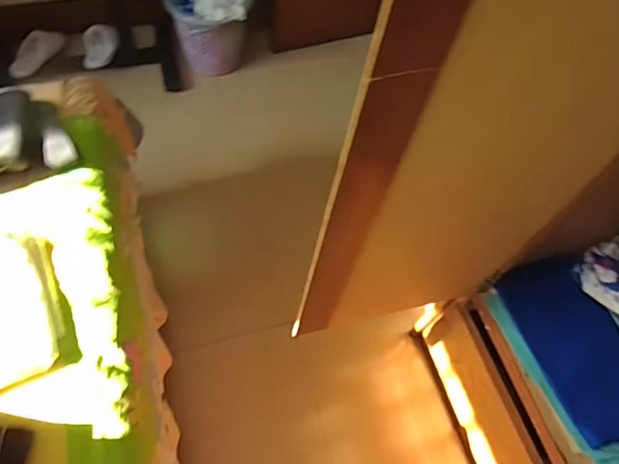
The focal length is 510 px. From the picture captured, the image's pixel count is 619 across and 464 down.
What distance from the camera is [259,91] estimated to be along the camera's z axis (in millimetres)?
1910

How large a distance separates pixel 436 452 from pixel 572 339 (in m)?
0.625

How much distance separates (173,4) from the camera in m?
1.699

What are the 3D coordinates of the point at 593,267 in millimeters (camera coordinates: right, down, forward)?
(613, 76, 1141)

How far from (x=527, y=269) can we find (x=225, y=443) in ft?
4.107

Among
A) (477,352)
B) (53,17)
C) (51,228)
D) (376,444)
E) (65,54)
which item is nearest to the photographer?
(51,228)

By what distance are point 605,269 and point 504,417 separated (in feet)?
1.268

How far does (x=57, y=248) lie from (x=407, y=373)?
1.092 m

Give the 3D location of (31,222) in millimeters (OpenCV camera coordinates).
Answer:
(-507, -18, 909)

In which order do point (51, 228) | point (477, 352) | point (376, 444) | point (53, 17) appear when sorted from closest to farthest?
point (51, 228), point (477, 352), point (376, 444), point (53, 17)

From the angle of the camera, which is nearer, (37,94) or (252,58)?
(37,94)

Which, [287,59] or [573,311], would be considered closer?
[573,311]

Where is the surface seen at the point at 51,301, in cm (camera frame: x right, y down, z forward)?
(-42.2, 11.3, 81.8)

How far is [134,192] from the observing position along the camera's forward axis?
4.069 feet

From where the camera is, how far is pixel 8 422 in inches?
28.53

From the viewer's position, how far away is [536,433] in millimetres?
1017

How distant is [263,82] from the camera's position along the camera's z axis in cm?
192.8

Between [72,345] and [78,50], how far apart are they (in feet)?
4.449

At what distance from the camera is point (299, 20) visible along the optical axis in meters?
1.900

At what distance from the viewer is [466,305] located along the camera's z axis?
1.138 m

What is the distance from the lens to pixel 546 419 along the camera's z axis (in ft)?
3.318

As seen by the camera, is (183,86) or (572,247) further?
(183,86)

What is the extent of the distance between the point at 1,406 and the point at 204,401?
46.71 inches
